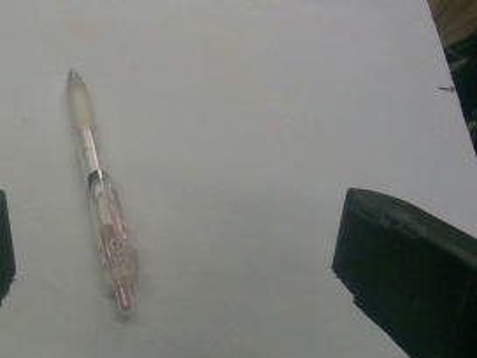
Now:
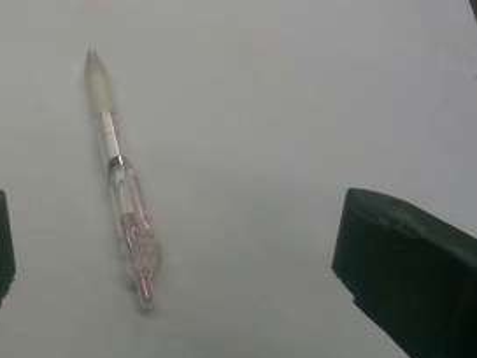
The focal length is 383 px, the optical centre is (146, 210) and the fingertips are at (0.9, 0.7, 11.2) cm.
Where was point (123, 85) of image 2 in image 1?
[103, 101]
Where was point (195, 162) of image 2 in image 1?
[172, 173]
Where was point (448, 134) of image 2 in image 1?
[414, 143]
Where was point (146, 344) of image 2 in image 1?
[125, 350]
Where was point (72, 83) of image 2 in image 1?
[53, 99]
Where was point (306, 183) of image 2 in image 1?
[281, 192]
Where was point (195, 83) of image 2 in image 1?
[172, 97]
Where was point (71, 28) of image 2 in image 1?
[52, 47]
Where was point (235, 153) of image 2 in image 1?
[212, 164]
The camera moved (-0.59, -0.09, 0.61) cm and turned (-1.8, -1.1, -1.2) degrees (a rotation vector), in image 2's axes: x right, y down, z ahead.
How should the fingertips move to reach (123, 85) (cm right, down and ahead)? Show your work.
Same point in image 1: (103, 101)
Lens distortion: small, but the shift is too small to rely on once the turn is undone
Estimated depth ≈ 20.8 cm
Right of the camera = (x - centre x) · depth / focal length = (123 - 146) · 20.8 / 383 = -1.2 cm
Down from the camera = (y - centre y) · depth / focal length = (85 - 210) · 20.8 / 383 = -6.8 cm
Offset = (right, down, depth) - fingertips = (-1.2, -6.8, 20.8) - (0.9, 0.7, 11.2) = (-2.1, -7.5, 9.6) cm
Would the fingertips close on that exact spot? no
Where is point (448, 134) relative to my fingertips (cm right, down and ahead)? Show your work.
Same point in image 1: (414, 143)
Lens distortion: small
Corrected for the turn = (414, 143) rotated by (1.8, 1.1, 1.2) degrees = (428, 135)
Shift in x = 428 - 448 = -20 px
Pixels from centre = 428 - 146 = 282 px
Depth = (focal length · move right - pixels from centre · move ahead) / shift = (383 · (-0.59) - 282 · 0.61) / (-20) = (-225.97 - 172.02) / (-20) = -397.99 / (-20) = 19.9 cm
Right of the camera ≈ 15.9 cm
Down from the camera ≈ -4.0 cm
Offset = (right, down, depth) - fingertips = (15.9, -4.0, 19.9) - (0.9, 0.7, 11.2) = (15.0, -4.7, 8.7) cm
Would the fingertips close on that exact spot? no
